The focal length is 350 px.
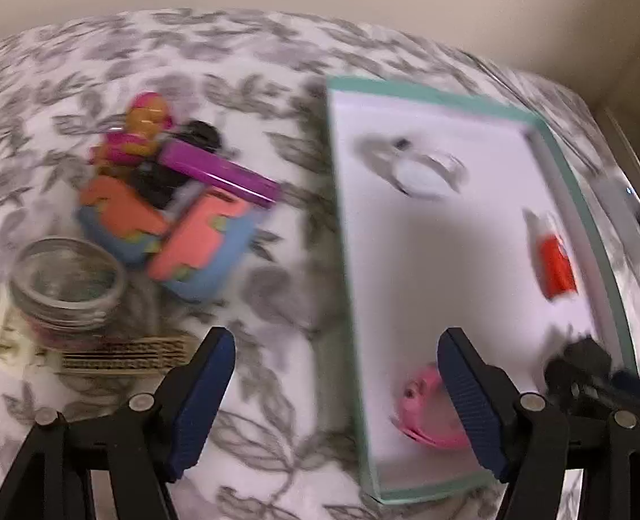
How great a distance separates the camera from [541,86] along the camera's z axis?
383 millimetres

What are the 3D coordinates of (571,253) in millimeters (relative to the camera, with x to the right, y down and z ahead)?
(223, -3, 254)

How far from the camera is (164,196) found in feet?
0.65

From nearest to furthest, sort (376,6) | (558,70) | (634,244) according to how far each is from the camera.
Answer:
(634,244) < (376,6) < (558,70)

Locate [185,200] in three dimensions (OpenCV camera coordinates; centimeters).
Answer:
(-8.6, -3.7, 21.0)

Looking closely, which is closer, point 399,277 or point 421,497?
point 421,497

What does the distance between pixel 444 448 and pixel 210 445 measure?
13.2cm

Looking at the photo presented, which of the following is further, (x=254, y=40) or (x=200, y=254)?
(x=254, y=40)

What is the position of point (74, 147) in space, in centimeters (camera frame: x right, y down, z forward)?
(-20.6, -9.1, 22.9)

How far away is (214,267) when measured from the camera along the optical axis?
0.19 m

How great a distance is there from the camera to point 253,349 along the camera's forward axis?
190 millimetres

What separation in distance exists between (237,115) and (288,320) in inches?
6.78

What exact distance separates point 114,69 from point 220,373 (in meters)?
0.34

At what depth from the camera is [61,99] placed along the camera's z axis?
250 mm

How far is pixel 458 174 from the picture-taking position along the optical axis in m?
0.23

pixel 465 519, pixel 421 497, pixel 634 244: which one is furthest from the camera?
pixel 634 244

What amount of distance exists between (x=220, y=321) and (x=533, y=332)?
212mm

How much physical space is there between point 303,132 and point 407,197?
0.314 feet

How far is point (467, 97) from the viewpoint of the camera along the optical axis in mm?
277

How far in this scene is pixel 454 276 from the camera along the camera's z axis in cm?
22.5

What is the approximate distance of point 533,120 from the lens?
295mm

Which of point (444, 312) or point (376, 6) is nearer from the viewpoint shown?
point (444, 312)

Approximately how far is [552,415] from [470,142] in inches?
10.96
